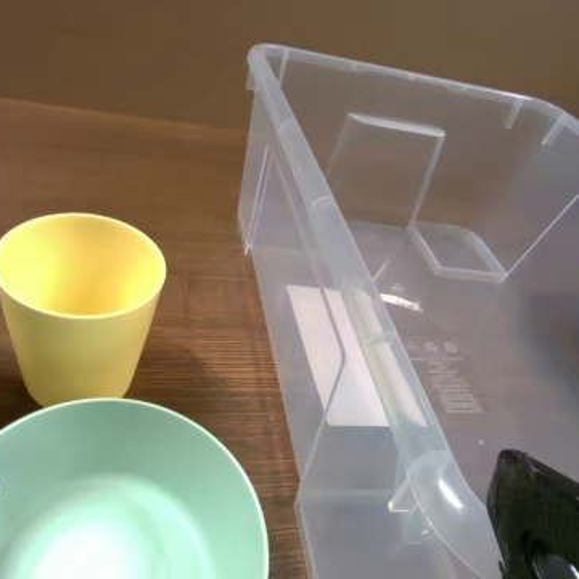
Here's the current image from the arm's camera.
(1) What forward advance puts the fingertips level with the mint green bowl at (x=124, y=504)? In centimetres, please. Round it. Number only.
Solution: 10
(2) I'm aiming for the mint green bowl at (x=124, y=504): left or right from here?
Solution: left
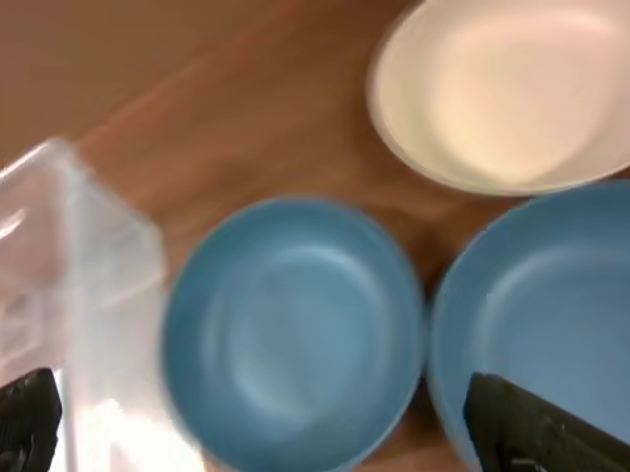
(3) What forward advance puts the fingertips level with the blue bowl at (x=295, y=332)? In centimetres, please. Round it. Number only.
Solution: 21
(4) I'm aiming for the blue bowl at (x=295, y=332): left or right from here?
Solution: right
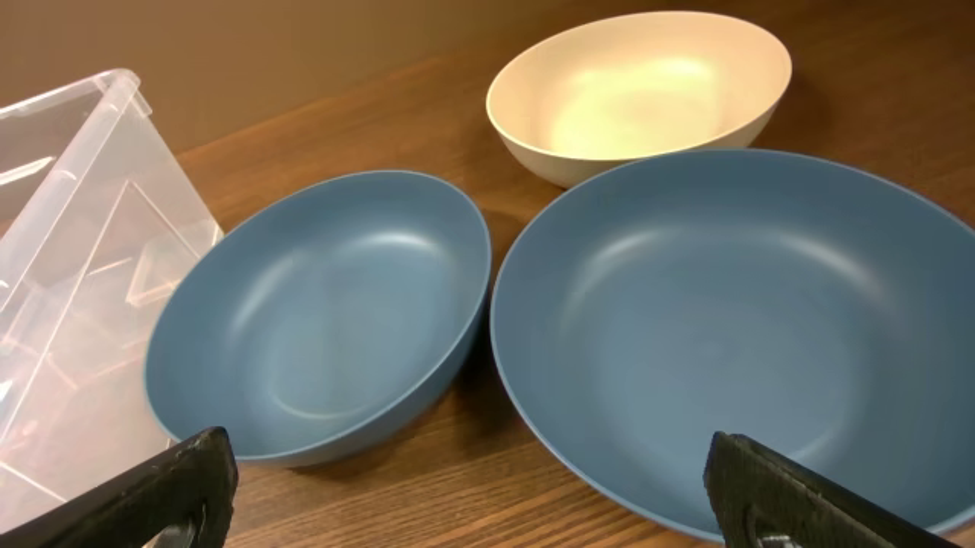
(5) What forward advance puts the fingertips level with the blue bowl at (x=313, y=335)? In centimetres, please. Round it. Number only.
Solution: 19
(6) I'm aiming for the container at (x=110, y=229): left or right from here?
Solution: left
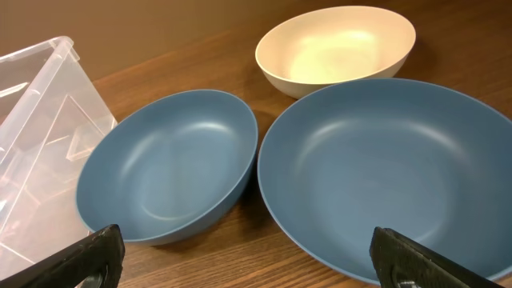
(7) What forward advance puts the fingertips level with the blue bowl at (x=164, y=177)? In centimetres, please. Round it. Number only.
Solution: 19
(8) I'm aiming for the blue bowl at (x=164, y=177): left or right from here?
Solution: left
